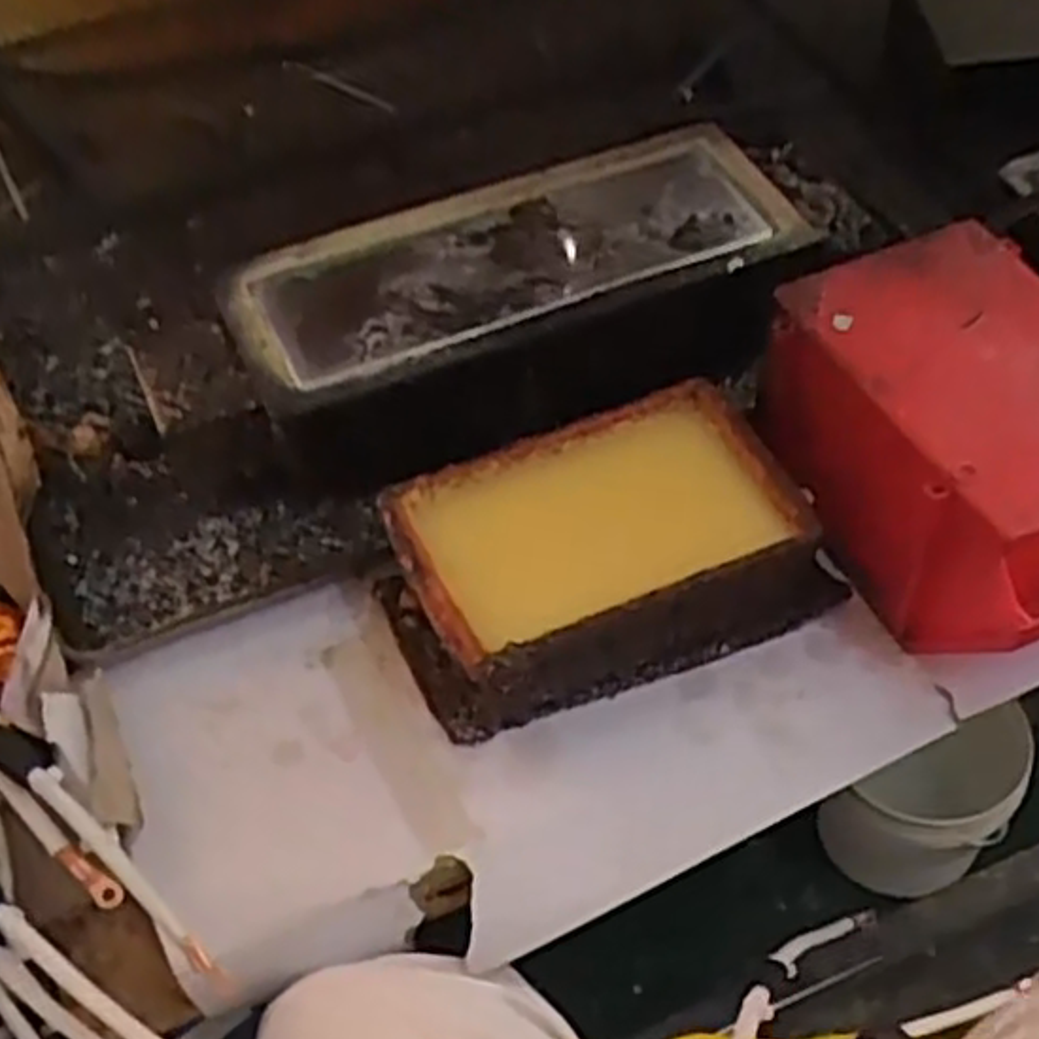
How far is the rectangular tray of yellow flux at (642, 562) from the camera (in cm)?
66.6
